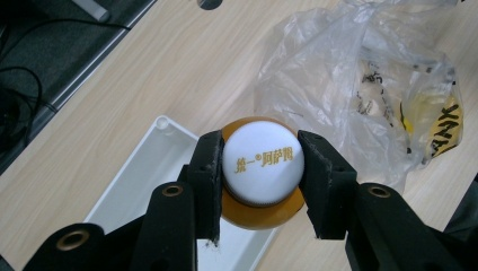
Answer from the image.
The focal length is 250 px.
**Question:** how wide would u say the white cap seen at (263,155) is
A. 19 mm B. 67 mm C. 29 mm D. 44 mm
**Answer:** C.

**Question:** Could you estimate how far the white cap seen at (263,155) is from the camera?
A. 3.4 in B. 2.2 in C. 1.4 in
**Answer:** A.

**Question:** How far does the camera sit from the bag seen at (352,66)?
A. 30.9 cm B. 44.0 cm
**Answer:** A.

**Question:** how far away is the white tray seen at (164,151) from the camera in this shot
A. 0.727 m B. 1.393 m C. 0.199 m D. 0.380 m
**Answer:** D.

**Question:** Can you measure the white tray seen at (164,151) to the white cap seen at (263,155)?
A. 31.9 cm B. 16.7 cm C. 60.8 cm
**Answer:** A.

